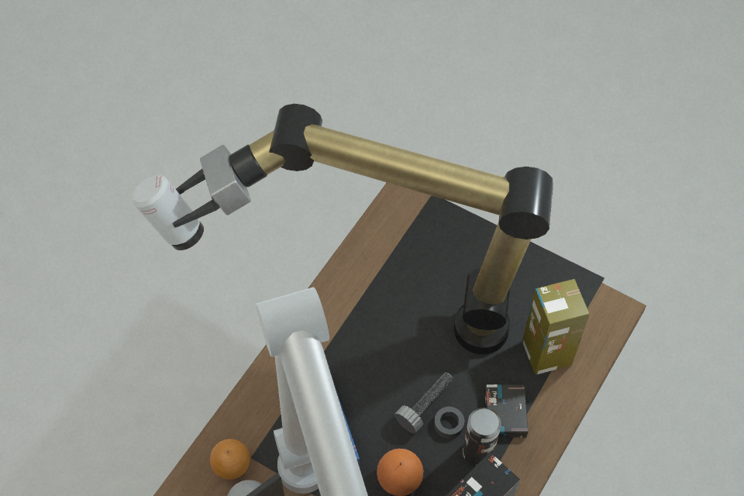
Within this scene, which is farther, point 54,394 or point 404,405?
point 54,394

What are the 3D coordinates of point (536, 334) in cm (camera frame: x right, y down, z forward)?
(27.9, 14.6, 198.5)

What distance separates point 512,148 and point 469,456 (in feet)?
5.348

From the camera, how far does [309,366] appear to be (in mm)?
1322

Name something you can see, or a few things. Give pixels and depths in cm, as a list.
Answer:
- bolt [413,414]: 197.2 cm
- box [555,326]: 190.7 cm

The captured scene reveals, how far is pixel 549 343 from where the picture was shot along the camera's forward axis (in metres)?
1.960

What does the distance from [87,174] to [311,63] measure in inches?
29.78

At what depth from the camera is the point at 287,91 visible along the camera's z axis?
11.603 feet

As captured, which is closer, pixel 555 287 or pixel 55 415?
pixel 555 287

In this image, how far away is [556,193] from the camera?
334.7 cm

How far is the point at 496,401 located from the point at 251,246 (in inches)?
54.76

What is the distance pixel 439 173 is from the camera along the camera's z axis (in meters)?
1.764

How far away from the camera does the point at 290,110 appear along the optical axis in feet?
6.164

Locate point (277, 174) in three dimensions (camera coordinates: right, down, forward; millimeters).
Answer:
(-274, -211, 3379)

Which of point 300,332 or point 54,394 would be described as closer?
point 300,332

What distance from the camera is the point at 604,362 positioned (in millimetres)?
2074

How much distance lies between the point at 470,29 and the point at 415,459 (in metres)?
2.044

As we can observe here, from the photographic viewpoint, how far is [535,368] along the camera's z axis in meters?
2.049
